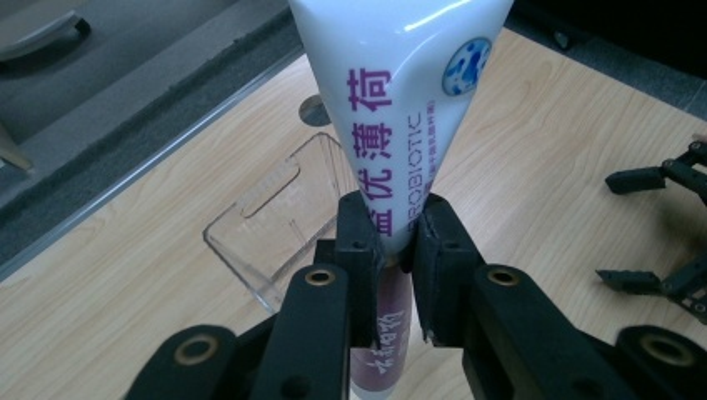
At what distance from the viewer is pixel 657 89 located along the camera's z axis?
113.2cm

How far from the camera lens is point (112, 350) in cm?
31.5

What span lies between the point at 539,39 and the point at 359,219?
1.492 m

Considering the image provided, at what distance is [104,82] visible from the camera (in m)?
1.370

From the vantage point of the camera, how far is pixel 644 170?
0.311 metres

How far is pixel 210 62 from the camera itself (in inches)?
54.24

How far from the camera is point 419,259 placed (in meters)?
0.092

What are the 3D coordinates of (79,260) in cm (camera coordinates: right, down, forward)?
(-27.3, 6.0, 35.7)

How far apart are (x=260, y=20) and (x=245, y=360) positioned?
1.638 metres

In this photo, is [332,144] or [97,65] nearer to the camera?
[332,144]

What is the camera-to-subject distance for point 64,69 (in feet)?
4.680

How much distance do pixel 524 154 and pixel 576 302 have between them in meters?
0.151

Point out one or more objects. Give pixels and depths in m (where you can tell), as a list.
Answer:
- clear box [275, 217]
- tube [401, 99]: 0.065 m

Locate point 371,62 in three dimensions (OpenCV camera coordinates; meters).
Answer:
(0.003, -0.023, 0.060)

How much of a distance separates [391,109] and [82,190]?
1.399 m

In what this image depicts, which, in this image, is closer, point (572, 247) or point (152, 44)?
point (572, 247)

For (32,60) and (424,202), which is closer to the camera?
(424,202)

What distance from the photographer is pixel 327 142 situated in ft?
0.879
